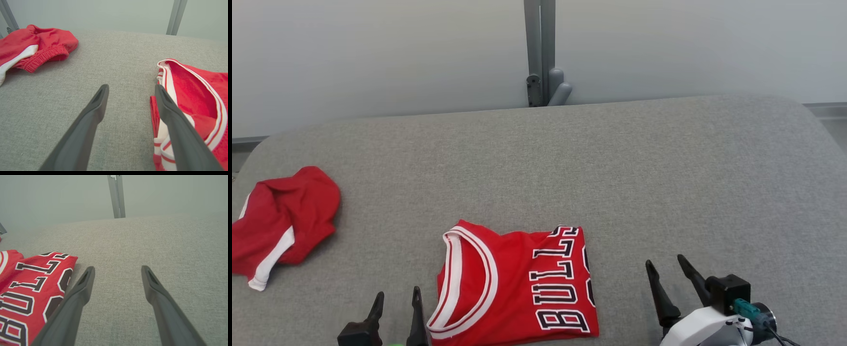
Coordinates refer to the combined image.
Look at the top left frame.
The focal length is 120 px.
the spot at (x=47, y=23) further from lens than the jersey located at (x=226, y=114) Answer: Yes.
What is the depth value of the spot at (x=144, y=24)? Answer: About 0.644 m.
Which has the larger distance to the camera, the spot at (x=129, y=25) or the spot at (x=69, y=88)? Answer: The spot at (x=129, y=25).
